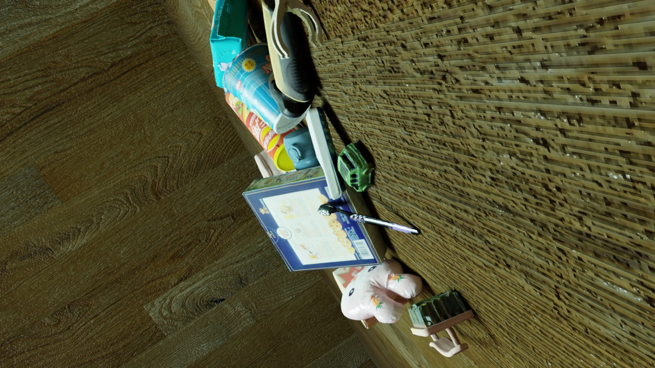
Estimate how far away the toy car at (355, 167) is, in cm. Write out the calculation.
Edge pixels: (341, 152), (370, 187)
Actual size across the view ≈ 5.9 cm
Size in the image = sqrt((370 - 341)^2 + (187 - 152)^2) = 45 px
Focal length ≈ 470 px
Distance = focal length * actual size / size in the image = 470 * 5.9 / 45 = 61.6 cm
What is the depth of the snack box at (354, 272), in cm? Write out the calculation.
Edge pixels: (337, 268), (375, 324)
Actual size across the view ≈ 12.2 cm
Size in the image = sqrt((375 - 337)^2 + (324 - 268)^2) = 68 px
Distance = focal length * actual size / size in the image = 470 * 12.2 / 68 = 84.3 cm
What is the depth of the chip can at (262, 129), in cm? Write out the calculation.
Edge pixels: (228, 92), (288, 172)
Actual size across the view ≈ 18.8 cm
Size in the image = sqrt((288 - 228)^2 + (172 - 92)^2) = 100 px
Distance = focal length * actual size / size in the image = 470 * 18.8 / 100 = 88.4 cm
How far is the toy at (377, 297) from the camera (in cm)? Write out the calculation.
Edge pixels: (343, 291), (421, 291)
Actual size across the view ≈ 12.2 cm
Size in the image = 421 - 343 = 78 px
Distance = focal length * actual size / size in the image = 470 * 12.2 / 78 = 73.5 cm
